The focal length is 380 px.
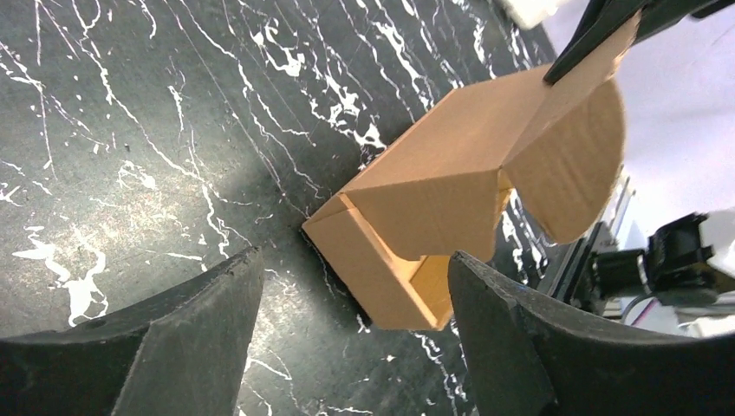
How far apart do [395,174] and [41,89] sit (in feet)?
0.587

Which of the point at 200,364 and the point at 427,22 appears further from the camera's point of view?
the point at 427,22

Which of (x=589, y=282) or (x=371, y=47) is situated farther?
(x=589, y=282)

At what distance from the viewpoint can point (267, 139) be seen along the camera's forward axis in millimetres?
251

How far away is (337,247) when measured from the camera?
0.761 ft

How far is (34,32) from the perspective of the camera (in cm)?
18.3

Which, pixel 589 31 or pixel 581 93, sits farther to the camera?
pixel 589 31

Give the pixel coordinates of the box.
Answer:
(407, 269)

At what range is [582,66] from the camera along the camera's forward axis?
185 millimetres

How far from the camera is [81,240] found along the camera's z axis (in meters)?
0.177

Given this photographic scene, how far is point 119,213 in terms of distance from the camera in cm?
18.9

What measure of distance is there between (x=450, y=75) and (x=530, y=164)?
0.306 metres

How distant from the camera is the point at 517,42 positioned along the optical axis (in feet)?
1.778

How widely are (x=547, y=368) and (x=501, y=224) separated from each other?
35.7 centimetres

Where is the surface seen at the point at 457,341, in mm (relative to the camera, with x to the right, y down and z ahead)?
(83, 112, 323)

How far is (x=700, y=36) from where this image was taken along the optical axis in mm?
537

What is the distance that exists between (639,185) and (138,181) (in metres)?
0.810

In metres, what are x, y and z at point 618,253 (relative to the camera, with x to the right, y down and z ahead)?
(0.339, 0.055, 0.488)
